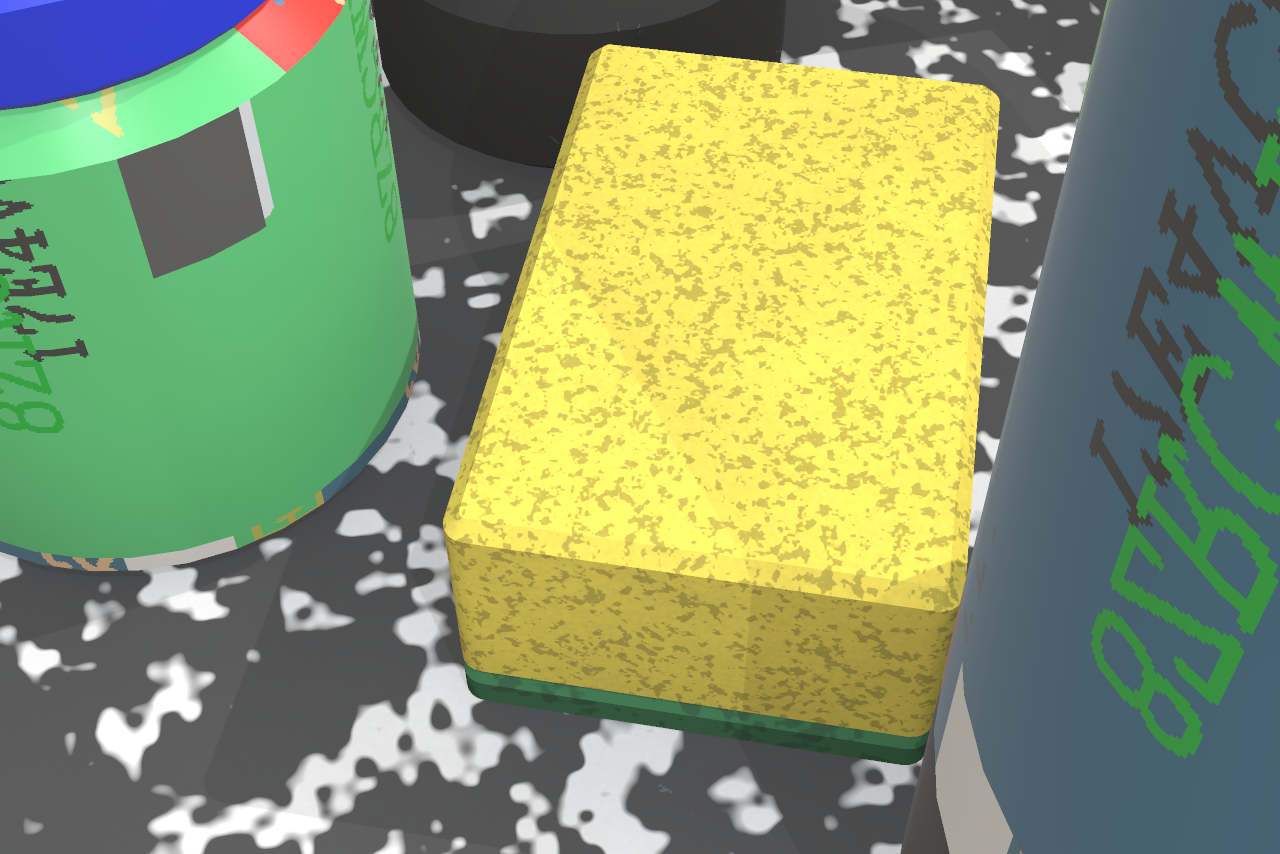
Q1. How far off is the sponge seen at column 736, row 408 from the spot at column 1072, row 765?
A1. 83 millimetres

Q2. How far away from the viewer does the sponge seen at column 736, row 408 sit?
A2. 208 millimetres

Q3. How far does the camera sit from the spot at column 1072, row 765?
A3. 132 millimetres

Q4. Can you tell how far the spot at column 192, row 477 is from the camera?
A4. 220 millimetres

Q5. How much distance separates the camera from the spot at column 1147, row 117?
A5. 100 millimetres

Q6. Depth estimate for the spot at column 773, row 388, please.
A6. 210 millimetres

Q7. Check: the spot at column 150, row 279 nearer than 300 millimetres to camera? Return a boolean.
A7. true

